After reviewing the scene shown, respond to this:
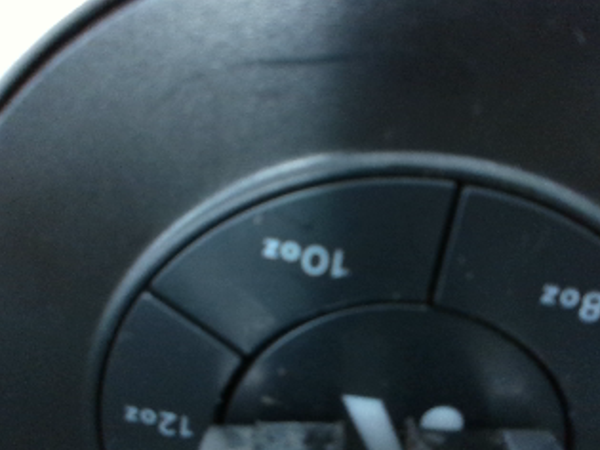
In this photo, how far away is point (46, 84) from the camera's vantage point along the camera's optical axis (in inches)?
2.12

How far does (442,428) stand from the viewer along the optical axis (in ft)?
0.21

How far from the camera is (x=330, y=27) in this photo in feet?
0.16

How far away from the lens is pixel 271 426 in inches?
2.57

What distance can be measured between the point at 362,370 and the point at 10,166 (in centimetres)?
4.1

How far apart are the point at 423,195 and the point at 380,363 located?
0.02m

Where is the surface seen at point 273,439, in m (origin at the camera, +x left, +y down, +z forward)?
(0.003, 0.023, 0.063)

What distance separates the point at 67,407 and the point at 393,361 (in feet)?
0.12

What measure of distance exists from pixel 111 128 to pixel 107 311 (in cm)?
2.0

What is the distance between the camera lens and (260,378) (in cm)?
6.3

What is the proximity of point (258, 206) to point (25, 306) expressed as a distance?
0.092ft

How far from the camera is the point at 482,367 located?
0.198 feet

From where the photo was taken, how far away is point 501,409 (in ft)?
0.20

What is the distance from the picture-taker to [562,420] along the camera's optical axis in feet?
0.20

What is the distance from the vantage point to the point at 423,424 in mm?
64

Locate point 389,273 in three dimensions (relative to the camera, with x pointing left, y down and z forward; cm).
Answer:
(-0.9, 0.5, 5.7)

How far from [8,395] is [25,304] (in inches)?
0.50

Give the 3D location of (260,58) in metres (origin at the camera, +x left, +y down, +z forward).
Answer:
(0.003, -0.015, 0.051)
